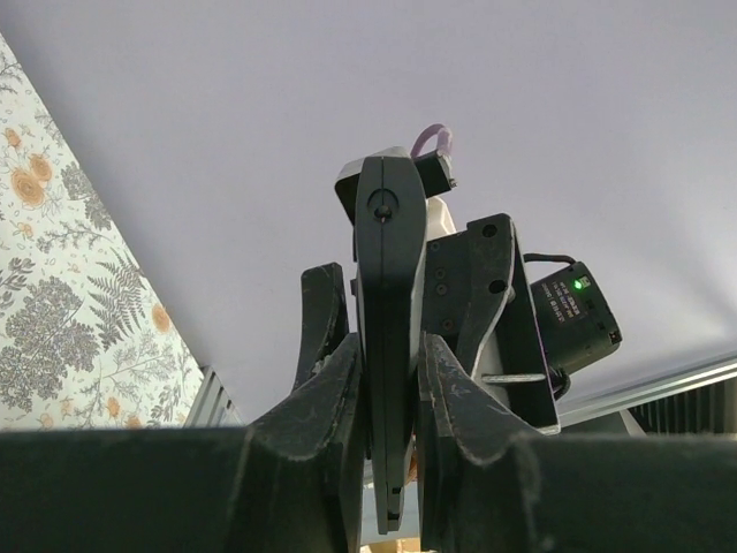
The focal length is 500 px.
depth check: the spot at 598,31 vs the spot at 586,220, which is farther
spot at 586,220
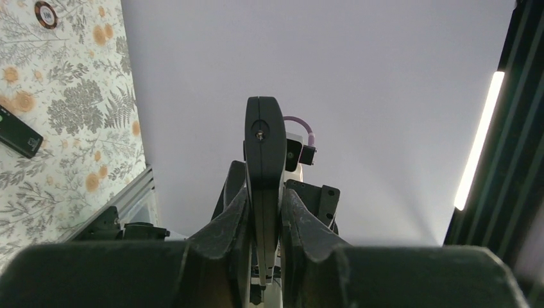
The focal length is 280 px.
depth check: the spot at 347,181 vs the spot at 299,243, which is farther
spot at 347,181
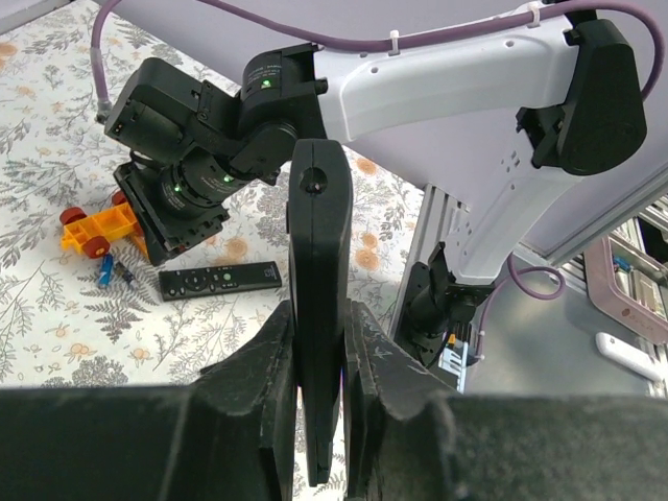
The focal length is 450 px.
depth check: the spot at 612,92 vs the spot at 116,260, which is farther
spot at 116,260
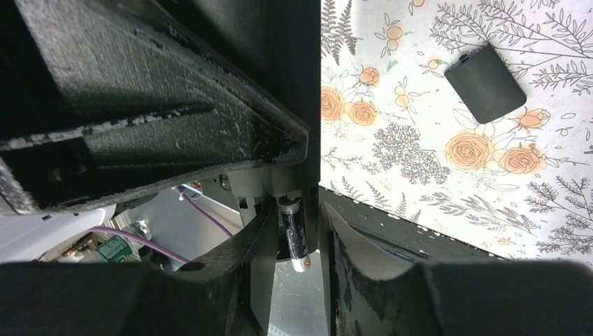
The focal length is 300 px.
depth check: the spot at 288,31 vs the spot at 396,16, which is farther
spot at 396,16
